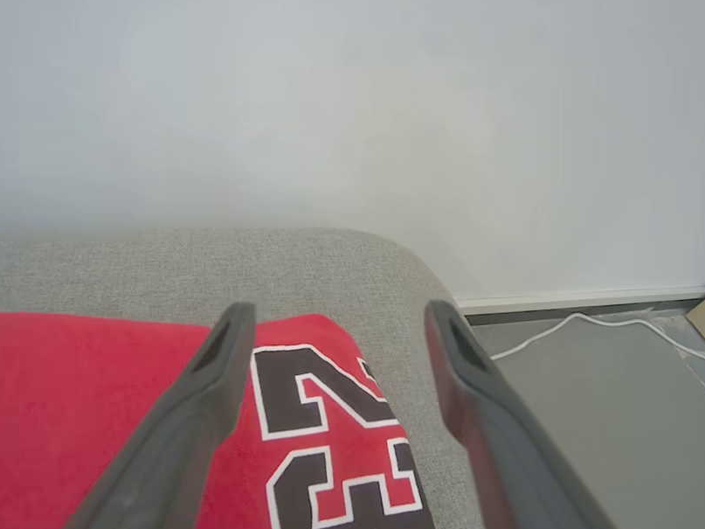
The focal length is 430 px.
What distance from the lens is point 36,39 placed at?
300 millimetres

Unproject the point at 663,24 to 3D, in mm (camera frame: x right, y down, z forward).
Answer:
(329, -254, 440)

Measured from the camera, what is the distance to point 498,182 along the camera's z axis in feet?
1.813

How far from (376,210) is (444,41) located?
8.04 inches

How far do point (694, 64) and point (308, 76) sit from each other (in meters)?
0.462

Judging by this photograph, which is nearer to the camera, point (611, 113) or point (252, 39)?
point (252, 39)

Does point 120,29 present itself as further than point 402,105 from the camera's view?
No

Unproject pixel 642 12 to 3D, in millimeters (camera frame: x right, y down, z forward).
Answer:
(295, -256, 424)

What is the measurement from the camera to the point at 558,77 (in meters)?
0.458

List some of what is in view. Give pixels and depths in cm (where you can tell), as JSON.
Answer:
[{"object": "grey floor", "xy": [599, 444]}, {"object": "plain pale wall", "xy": [320, 86], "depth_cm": 39.5}, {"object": "jersey", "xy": [15, 444]}, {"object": "thin white cable", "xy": [632, 322]}]

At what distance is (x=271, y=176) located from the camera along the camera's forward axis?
457 millimetres

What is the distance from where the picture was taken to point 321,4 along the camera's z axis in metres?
0.341

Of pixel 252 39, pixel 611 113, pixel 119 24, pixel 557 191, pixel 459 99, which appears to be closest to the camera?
pixel 119 24

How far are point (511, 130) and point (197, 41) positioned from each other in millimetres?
346

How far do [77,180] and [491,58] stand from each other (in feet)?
1.350

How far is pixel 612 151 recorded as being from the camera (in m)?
0.563

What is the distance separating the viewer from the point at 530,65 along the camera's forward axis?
1.437 feet

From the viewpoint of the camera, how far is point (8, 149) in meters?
0.353
